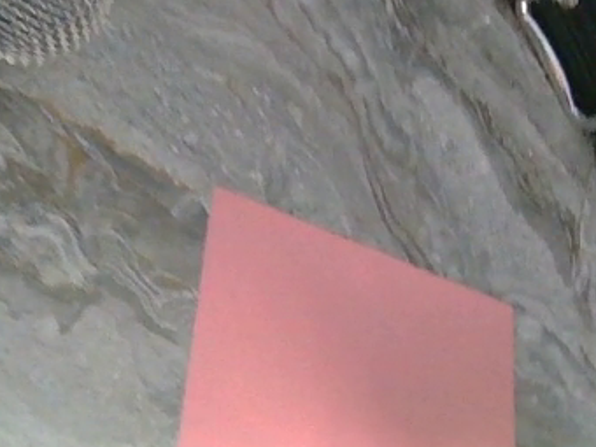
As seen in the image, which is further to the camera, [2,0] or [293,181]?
[293,181]

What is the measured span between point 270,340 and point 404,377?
76 mm

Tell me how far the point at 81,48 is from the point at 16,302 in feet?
0.30

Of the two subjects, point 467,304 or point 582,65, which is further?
point 582,65

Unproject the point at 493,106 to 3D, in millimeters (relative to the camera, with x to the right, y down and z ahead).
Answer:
(113, -68, 406)

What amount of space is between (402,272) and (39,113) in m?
0.18

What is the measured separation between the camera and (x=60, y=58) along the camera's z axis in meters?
0.23

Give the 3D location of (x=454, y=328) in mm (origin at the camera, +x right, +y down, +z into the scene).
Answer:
(76, 51, 336)

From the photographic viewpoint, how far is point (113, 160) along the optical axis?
0.23 meters

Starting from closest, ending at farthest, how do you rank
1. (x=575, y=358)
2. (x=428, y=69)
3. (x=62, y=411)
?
(x=62, y=411) < (x=428, y=69) < (x=575, y=358)

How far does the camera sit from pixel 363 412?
0.28m

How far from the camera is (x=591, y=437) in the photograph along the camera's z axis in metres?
0.40

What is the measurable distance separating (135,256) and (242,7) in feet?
0.40

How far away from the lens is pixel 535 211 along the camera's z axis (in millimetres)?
413

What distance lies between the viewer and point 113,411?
0.21 metres

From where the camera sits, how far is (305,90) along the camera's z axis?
0.30m

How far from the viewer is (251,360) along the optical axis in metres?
0.25

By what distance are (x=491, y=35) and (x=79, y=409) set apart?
13.08 inches

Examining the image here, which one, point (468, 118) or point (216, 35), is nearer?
point (216, 35)

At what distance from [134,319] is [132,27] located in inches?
4.19

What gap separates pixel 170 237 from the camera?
240 mm

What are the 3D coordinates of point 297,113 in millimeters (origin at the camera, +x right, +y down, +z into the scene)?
(-1, -47, 296)

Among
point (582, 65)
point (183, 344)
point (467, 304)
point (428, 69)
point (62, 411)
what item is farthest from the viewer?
point (582, 65)
